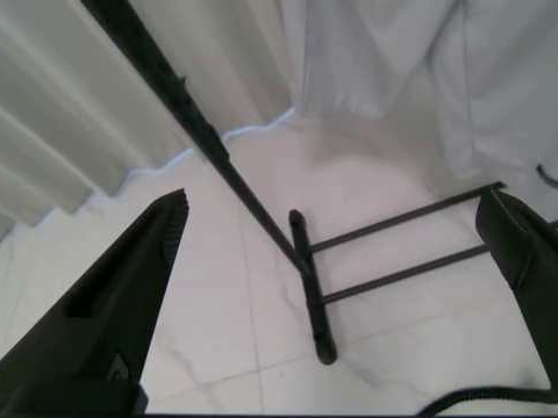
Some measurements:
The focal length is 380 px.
How much farther away does the point at [433, 250] sit than the point at [465, 164] (mm)? A rough figure will do. Number only.
=> 223
Let me check the distance from the point at [0, 86] to the point at [321, 124]. Measure in mm. A rough figure will do. Number only.
=> 874
how about the point at [106, 295], is it farther than 200 millimetres from the camera
=> No.
